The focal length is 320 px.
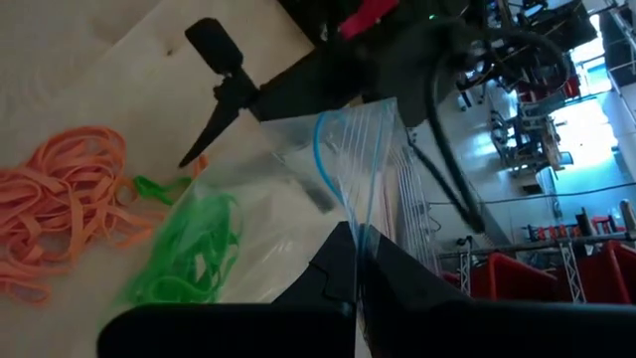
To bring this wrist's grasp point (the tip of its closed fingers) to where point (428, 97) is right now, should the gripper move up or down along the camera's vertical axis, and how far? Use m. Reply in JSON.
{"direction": "up", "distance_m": 0.075}

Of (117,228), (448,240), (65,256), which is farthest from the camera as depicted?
(448,240)

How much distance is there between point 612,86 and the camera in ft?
14.261

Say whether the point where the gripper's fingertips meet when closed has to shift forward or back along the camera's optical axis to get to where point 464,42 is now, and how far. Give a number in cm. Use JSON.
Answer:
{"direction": "forward", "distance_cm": 10.5}

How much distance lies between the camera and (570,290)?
3.303 ft

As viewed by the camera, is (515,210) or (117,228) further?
(515,210)

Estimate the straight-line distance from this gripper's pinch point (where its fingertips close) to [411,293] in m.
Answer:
0.050

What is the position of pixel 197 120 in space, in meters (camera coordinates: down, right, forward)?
(-0.065, -0.136, 0.349)

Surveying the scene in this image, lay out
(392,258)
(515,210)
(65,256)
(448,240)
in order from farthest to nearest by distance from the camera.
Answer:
(515,210) → (448,240) → (65,256) → (392,258)

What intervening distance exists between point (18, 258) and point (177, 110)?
18.1cm

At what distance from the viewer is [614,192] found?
12.553 ft

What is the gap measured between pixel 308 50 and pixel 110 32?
318mm

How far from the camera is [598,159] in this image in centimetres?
430.7

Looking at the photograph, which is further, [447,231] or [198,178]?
[447,231]

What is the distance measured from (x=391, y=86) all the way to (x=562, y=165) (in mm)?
5460

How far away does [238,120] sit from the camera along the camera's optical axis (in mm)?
394

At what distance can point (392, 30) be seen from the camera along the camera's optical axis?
204mm

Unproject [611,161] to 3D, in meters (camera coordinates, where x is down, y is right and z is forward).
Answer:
(-0.247, 3.856, 4.224)

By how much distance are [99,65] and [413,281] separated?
0.334m

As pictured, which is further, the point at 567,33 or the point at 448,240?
the point at 567,33

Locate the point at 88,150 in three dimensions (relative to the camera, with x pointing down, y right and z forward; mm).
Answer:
(-24, -187, 255)

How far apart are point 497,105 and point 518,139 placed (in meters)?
0.607

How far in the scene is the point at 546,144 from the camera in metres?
4.626

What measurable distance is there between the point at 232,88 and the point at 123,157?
0.118 meters

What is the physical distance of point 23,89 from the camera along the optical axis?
0.239m

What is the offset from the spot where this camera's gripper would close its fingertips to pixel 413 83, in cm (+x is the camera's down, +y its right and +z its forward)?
(-8.4, 5.2, 10.7)

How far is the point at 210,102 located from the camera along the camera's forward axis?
367 mm
